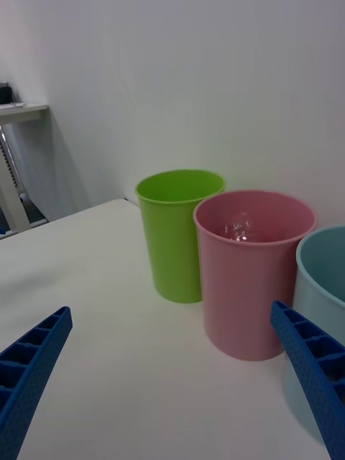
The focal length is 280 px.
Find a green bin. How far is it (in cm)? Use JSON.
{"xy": [167, 208], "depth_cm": 45.3}
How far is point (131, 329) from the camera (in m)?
0.516
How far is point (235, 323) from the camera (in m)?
0.407
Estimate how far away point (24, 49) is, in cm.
138.6
